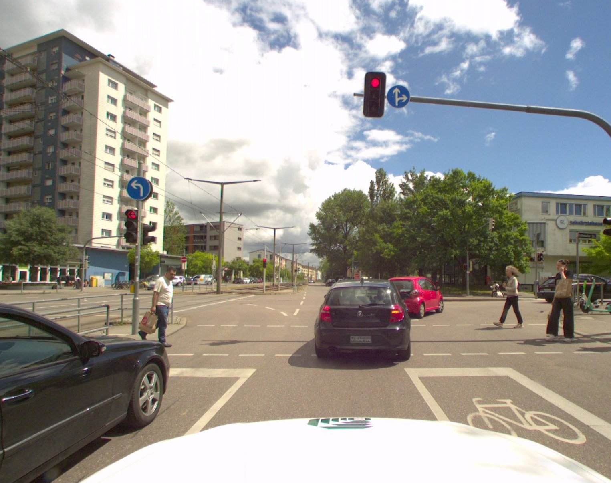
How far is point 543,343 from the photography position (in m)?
7.71

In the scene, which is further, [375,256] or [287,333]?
[375,256]

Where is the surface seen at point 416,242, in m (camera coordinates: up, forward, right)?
(-0.19, 41.23, 12.05)

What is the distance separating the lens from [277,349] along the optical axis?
7726 mm

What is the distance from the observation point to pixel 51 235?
155ft

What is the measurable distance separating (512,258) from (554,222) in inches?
476

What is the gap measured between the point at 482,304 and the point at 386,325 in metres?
14.5

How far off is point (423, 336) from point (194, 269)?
66.2 m

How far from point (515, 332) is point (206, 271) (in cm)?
6837

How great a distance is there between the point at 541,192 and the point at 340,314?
42768 mm

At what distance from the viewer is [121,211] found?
68822mm

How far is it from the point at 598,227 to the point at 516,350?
4409cm

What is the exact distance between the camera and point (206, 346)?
8.15m

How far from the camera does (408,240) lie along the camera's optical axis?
139ft

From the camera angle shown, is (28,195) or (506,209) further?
(28,195)

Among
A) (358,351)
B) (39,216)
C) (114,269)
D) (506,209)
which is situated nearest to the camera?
(358,351)

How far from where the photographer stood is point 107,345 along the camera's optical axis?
320 centimetres

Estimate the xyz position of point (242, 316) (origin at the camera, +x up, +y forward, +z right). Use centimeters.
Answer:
(-270, 1405, -224)

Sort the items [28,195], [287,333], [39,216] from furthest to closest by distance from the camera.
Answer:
[28,195], [39,216], [287,333]

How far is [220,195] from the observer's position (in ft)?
113

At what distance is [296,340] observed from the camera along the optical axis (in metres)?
8.77

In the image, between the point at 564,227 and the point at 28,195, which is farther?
the point at 28,195

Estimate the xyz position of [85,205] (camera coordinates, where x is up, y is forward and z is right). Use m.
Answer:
(5.44, 65.63, -34.88)
